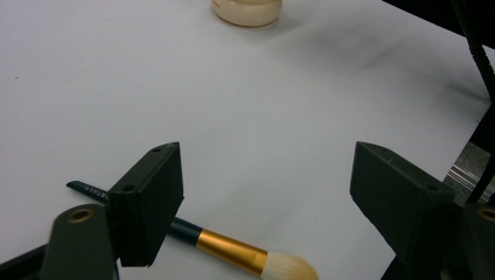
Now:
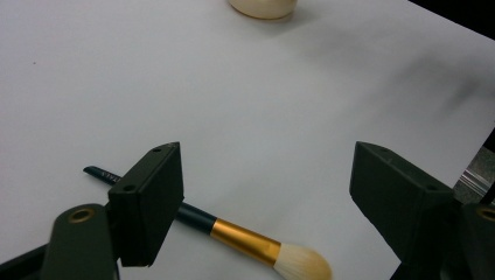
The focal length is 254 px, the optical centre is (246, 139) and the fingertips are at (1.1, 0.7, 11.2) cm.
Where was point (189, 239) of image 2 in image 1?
[175, 251]
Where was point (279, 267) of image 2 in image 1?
[266, 276]
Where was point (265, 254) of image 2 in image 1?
[252, 264]
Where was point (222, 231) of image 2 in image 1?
[207, 242]
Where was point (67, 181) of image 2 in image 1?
[50, 195]
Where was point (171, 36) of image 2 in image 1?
[157, 46]
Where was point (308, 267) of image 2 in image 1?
[294, 275]
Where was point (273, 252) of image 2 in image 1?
[260, 261]
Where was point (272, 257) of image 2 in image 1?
[259, 266]
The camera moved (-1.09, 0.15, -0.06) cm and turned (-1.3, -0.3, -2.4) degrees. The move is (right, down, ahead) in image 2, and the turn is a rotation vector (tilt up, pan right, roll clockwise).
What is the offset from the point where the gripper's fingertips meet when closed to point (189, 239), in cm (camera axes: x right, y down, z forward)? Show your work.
Same point in image 1: (175, 251)
Lens distortion: small
Without the rotation = (175, 251) rotated by (1.3, 0.3, 2.4) degrees = (173, 241)
Disparity in x = 173 - 189 = -16 px
Pixels from centre = 173 - 246 = -73 px
Depth = (focal length * move right - pixels from centre * move ahead) / disparity = (254 * (-1.09) - (-73) * (-0.06)) / (-16) = (-276.86 - 4.38) / (-16) = -281.24 / (-16) = 17.6 cm
Right of the camera = (x - centre x) * depth / focal length = (189 - 246) * 17.6 / 254 = -3.9 cm
Down from the camera = (y - centre y) * depth / focal length = (239 - 139) * 17.6 / 254 = 6.9 cm
Offset = (right, down, depth) - fingertips = (-3.9, 6.9, 17.6) - (1.1, 0.7, 11.2) = (-5.0, 6.2, 6.4) cm
Between the fingers? no
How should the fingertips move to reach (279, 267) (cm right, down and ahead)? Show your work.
Same point in image 1: (266, 276)
Lens distortion: small
Without the rotation = (266, 276) rotated by (1.3, 0.3, 2.4) degrees = (262, 269)
Disparity in x = 262 - 279 = -17 px
Pixels from centre = 262 - 246 = 16 px
Depth = (focal length * move right - pixels from centre * move ahead) / disparity = (254 * (-1.09) - 16 * (-0.06)) / (-17) = (-276.86 - (-0.96)) / (-17) = -275.9 / (-17) = 16.2 cm
Right of the camera ≈ 2.2 cm
Down from the camera ≈ 8.3 cm
Offset = (right, down, depth) - fingertips = (2.2, 8.3, 16.2) - (1.1, 0.7, 11.2) = (1.1, 7.6, 5.0) cm
Between the fingers? no
